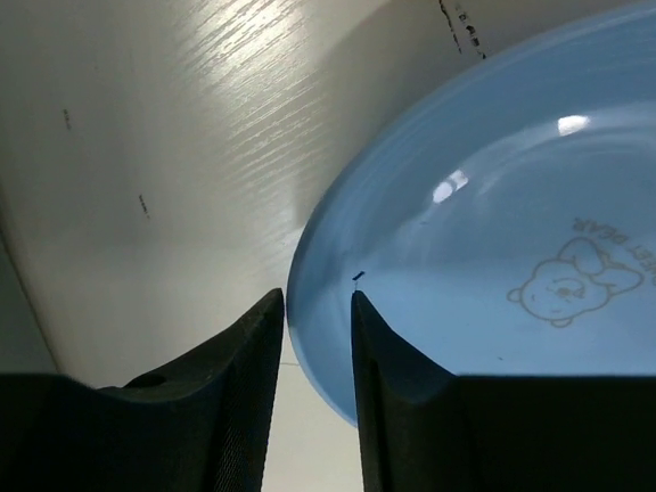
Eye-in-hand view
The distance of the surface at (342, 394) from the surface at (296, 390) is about 0.050m.
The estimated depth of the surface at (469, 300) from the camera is 0.163m.
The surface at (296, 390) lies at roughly 0.223m from the camera.
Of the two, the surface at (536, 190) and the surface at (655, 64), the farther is the surface at (536, 190).
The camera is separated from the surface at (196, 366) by 0.085m.
